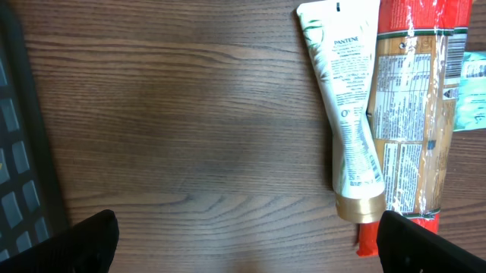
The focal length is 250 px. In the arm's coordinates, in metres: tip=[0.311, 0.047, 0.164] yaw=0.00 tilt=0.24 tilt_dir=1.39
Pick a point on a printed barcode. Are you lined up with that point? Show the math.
Printed barcode: at (456, 46)
Going straight down, the gripper lands at: (236, 133)
Gap right in the image ~ 0.198 m
Gap up in the image ~ 0.088 m
Image right, in the arm's axes = (cos(yaw), sin(yaw)) = (cos(0.00), sin(0.00)) = (1.000, 0.000)
Image up, in the arm's axes = (-sin(yaw), cos(yaw)) = (0.000, 1.000)
Move = gap right * image right + gap up * image up = 0.198 * (1.000, 0.000) + 0.088 * (0.000, 1.000) = (0.198, 0.088) m
New position = tip + move = (0.311, 0.047) + (0.198, 0.088) = (0.509, 0.135) m
Length of the move = sqrt(0.198**2 + 0.088**2) = 0.217 m
Lined up (within 0.02 m)? 0.217 >= 0.02, so no
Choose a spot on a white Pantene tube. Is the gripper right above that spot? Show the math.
White Pantene tube: at (338, 22)
Going straight down, the gripper lands at: (236, 133)
Gap right in the image ~ 0.091 m
Gap up in the image ~ 0.108 m
Image right, in the arm's axes = (cos(yaw), sin(yaw)) = (cos(0.00), sin(0.00)) = (1.000, 0.000)
Image up, in the arm's axes = (-sin(yaw), cos(yaw)) = (0.000, 1.000)
Move = gap right * image right + gap up * image up = 0.091 * (1.000, 0.000) + 0.108 * (0.000, 1.000) = (0.091, 0.108) m
New position = tip + move = (0.311, 0.047) + (0.091, 0.108) = (0.402, 0.155) m
Length of the move = sqrt(0.091**2 + 0.108**2) = 0.141 m
Lined up (within 0.02 m)? 0.141 >= 0.02, so no
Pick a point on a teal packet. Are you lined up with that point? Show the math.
Teal packet: at (469, 120)
Going straight down, the gripper lands at: (236, 133)
Gap right in the image ~ 0.244 m
Gap up in the image ~ 0.017 m
Image right, in the arm's axes = (cos(yaw), sin(yaw)) = (cos(0.00), sin(0.00)) = (1.000, 0.000)
Image up, in the arm's axes = (-sin(yaw), cos(yaw)) = (0.000, 1.000)
Move = gap right * image right + gap up * image up = 0.244 * (1.000, 0.000) + 0.017 * (0.000, 1.000) = (0.244, 0.017) m
New position = tip + move = (0.311, 0.047) + (0.244, 0.017) = (0.555, 0.064) m
Length of the move = sqrt(0.244**2 + 0.017**2) = 0.245 m
Lined up (within 0.02 m)? 0.245 >= 0.02, so no
